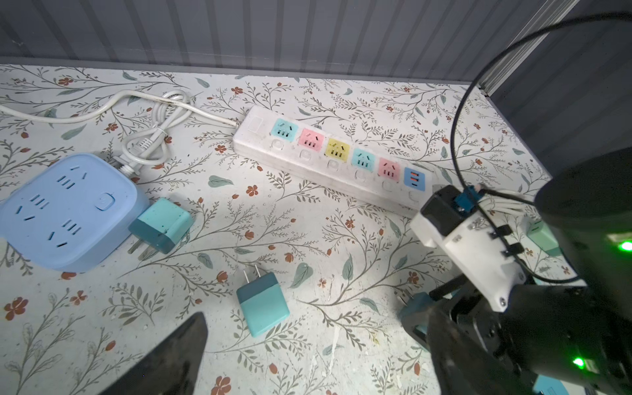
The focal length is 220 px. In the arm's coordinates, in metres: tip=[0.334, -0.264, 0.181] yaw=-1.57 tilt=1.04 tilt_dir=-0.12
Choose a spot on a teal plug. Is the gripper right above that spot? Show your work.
Teal plug: at (260, 295)
Going straight down, the gripper lands at: (281, 339)
Error right in the picture: about -0.027 m
Error up in the picture: about 0.035 m
Picture right, in the arm's axes = (cos(yaw), sin(yaw)) = (cos(-1.57), sin(-1.57)) = (0.001, -1.000)
Picture up, in the arm's axes = (-sin(yaw), cos(yaw)) = (1.000, 0.001)
Move = error right * picture right + error up * picture up = -0.027 * (0.001, -1.000) + 0.035 * (1.000, 0.001) = (0.035, 0.027) m
New position = tip + move = (0.334, -0.264) + (0.035, 0.027) = (0.369, -0.237) m
Length of the move = sqrt(0.035^2 + 0.027^2) = 0.044 m
Lined up (within 0.02 m)? 0.044 >= 0.02, so no
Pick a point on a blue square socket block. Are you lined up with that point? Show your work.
Blue square socket block: at (284, 129)
Going straight down, the gripper lands at: (281, 339)
Error right in the picture: about -0.019 m
Error up in the picture: about 0.251 m
Picture right, in the arm's axes = (cos(yaw), sin(yaw)) = (cos(-1.57), sin(-1.57)) = (0.001, -1.000)
Picture up, in the arm's axes = (-sin(yaw), cos(yaw)) = (1.000, 0.001)
Move = error right * picture right + error up * picture up = -0.019 * (0.001, -1.000) + 0.251 * (1.000, 0.001) = (0.251, 0.019) m
New position = tip + move = (0.334, -0.264) + (0.251, 0.019) = (0.585, -0.245) m
Length of the move = sqrt(0.251^2 + 0.019^2) = 0.252 m
Lined up (within 0.02 m)? 0.252 >= 0.02, so no
